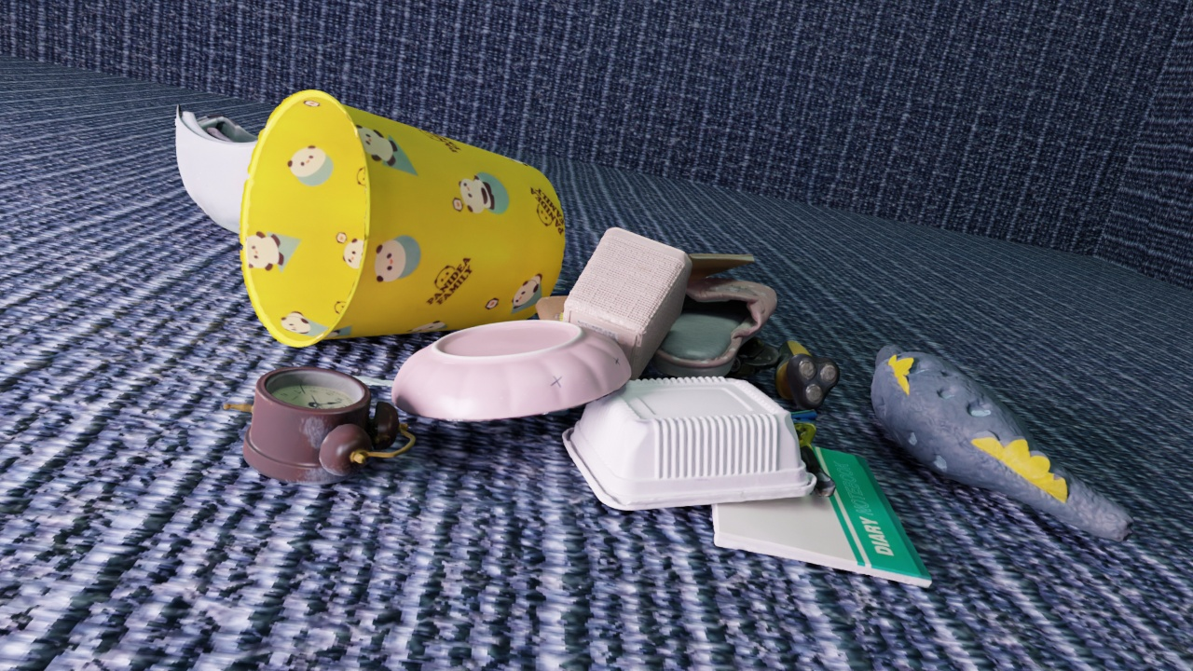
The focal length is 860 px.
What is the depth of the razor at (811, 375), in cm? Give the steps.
Opposite edges: (780, 349), (839, 379)
True size across the view ≈ 7.3 cm
Apparent size = sqrt((839 - 780)^2 + (379 - 349)^2) = 66 px
Distance = focal length * true size / apparent size = 860 * 7.3 / 66 = 95.1 cm
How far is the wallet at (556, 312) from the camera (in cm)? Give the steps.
Opposite edges: (540, 299), (645, 368)
True size across the view ≈ 12.4 cm
Apparent size = sqrt((645 - 540)^2 + (368 - 299)^2) = 126 px
Distance = focal length * true size / apparent size = 860 * 12.4 / 126 = 84.6 cm
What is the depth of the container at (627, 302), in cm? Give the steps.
Opposite edges: (688, 255), (628, 359)
True size across the view ≈ 11.2 cm
Apparent size = sqrt((688 - 628)^2 + (359 - 255)^2) = 120 px
Distance = focal length * true size / apparent size = 860 * 11.2 / 120 = 80.3 cm
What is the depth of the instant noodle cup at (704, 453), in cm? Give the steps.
Opposite edges: (566, 450), (795, 432)
True size across the view ≈ 17.9 cm
Apparent size = sqrt((795 - 566)^2 + (450 - 432)^2) = 230 px
Distance = focal length * true size / apparent size = 860 * 17.9 / 230 = 66.9 cm
